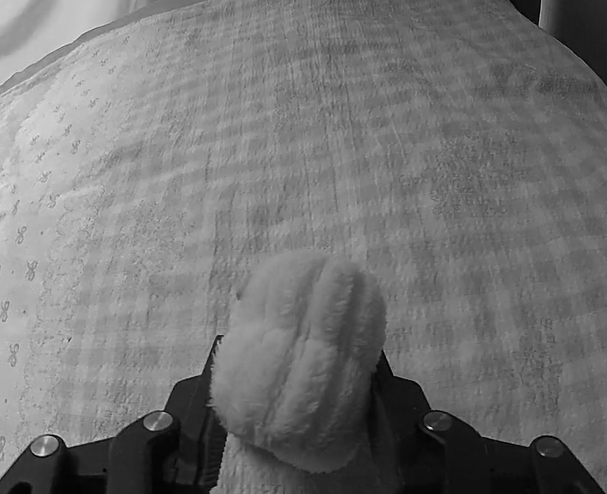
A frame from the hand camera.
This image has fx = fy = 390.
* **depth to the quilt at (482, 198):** 6.6 in.
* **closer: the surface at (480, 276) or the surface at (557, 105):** The surface at (480, 276).
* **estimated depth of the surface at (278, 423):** 3.3 in.
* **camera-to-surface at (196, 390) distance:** 3.7 in.
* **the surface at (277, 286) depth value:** 3.9 in.
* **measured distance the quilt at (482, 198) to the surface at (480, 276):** 1.6 in.
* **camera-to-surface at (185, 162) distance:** 9.1 in.
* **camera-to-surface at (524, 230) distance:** 6.0 in.
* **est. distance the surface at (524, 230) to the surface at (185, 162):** 7.7 in.
